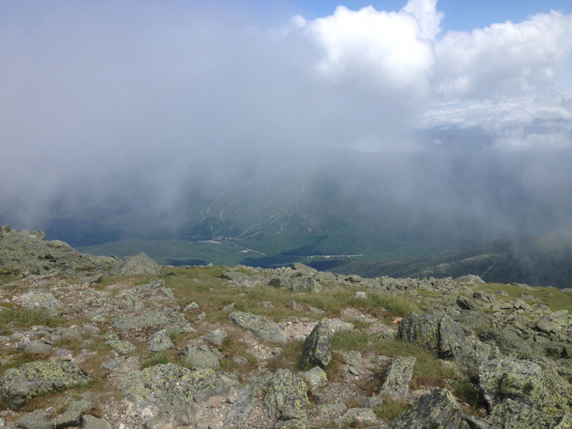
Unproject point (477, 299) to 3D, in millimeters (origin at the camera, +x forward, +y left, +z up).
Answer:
(71750, -41579, -18338)

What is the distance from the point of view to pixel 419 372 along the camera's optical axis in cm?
1781

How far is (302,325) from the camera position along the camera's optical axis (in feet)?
84.7

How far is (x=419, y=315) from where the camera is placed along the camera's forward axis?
75.4 ft

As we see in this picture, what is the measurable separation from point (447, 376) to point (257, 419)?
1085 centimetres

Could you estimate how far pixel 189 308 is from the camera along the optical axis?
1128 inches

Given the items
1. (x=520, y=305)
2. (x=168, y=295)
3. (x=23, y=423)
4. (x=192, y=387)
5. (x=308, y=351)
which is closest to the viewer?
(x=23, y=423)

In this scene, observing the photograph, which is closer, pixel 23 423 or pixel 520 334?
pixel 23 423

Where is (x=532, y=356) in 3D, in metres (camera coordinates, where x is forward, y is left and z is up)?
(18.55, -13.78, -7.96)

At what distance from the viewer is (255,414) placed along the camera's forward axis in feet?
48.3

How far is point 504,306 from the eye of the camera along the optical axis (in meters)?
63.4

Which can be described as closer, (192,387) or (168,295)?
(192,387)

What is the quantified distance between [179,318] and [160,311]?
2.71 meters

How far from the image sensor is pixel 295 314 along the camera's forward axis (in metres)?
28.1

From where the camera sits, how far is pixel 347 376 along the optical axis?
713 inches

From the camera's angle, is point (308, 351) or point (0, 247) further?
point (0, 247)

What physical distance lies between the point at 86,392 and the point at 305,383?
994 cm

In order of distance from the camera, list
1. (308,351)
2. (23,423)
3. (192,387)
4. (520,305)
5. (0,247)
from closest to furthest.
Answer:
(23,423), (192,387), (308,351), (0,247), (520,305)

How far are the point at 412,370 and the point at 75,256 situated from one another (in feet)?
173

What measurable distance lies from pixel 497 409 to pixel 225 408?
37.9 ft

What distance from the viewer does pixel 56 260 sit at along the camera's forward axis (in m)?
49.3

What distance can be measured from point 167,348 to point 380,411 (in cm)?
1276

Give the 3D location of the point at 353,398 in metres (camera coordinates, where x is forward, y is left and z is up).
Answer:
(16.17, -3.31, -8.99)
